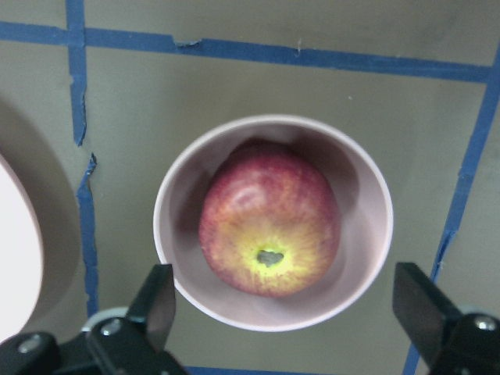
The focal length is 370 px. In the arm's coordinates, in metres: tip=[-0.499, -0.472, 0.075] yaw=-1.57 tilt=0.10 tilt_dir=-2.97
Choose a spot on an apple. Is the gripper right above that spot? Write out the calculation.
Apple: pixel (269, 226)
Where the gripper would land: (280, 260)
Gap right in the image ≈ -0.006 m
Gap up in the image ≈ 0.018 m
Image right, in the arm's axes = (cos(yaw), sin(yaw)) = (cos(-1.57), sin(-1.57)) = (0.001, -1.000)
Image up, in the arm's axes = (-sin(yaw), cos(yaw)) = (1.000, 0.001)
Move = gap right * image right + gap up * image up = -0.006 * (0.001, -1.000) + 0.018 * (1.000, 0.001) = (0.018, 0.006) m
Goal = tip + move = (-0.499, -0.472) + (0.018, 0.006) = (-0.481, -0.466) m
Distance to move = sqrt(0.018^2 + 0.006^2) = 0.019 m
Lined up (within 0.02 m)? 0.019 < 0.02, so yes
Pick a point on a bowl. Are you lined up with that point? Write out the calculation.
Bowl: pixel (355, 177)
Where the gripper would land: (280, 260)
Gap right in the image ≈ 0.045 m
Gap up in the image ≈ 0.027 m
Image right, in the arm's axes = (cos(yaw), sin(yaw)) = (cos(-1.57), sin(-1.57)) = (0.001, -1.000)
Image up, in the arm's axes = (-sin(yaw), cos(yaw)) = (1.000, 0.001)
Move = gap right * image right + gap up * image up = 0.045 * (0.001, -1.000) + 0.027 * (1.000, 0.001) = (0.027, -0.045) m
Goal = tip + move = (-0.499, -0.472) + (0.027, -0.045) = (-0.472, -0.517) m
Distance to move = sqrt(0.027^2 + (-0.045)^2) = 0.052 m
Lined up (within 0.02 m)? 0.052 >= 0.02, so no
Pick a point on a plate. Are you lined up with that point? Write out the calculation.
Plate: pixel (21, 251)
Where the gripper would land: (280, 260)
Gap right in the image ≈ -0.165 m
Gap up in the image ≈ -0.023 m (measured in the arm's xy plane; from this camera angle, the point appears above the landing spot)
Image right, in the arm's axes = (cos(yaw), sin(yaw)) = (cos(-1.57), sin(-1.57)) = (0.001, -1.000)
Image up, in the arm's axes = (-sin(yaw), cos(yaw)) = (1.000, 0.001)
Move = gap right * image right + gap up * image up = -0.165 * (0.001, -1.000) + (-0.023) * (1.000, 0.001) = (-0.023, 0.165) m
Goal = tip + move = (-0.499, -0.472) + (-0.023, 0.165) = (-0.522, -0.307) m
Distance to move = sqrt((-0.023)^2 + 0.165^2) = 0.167 m
Lined up (within 0.02 m)? 0.167 >= 0.02, so no
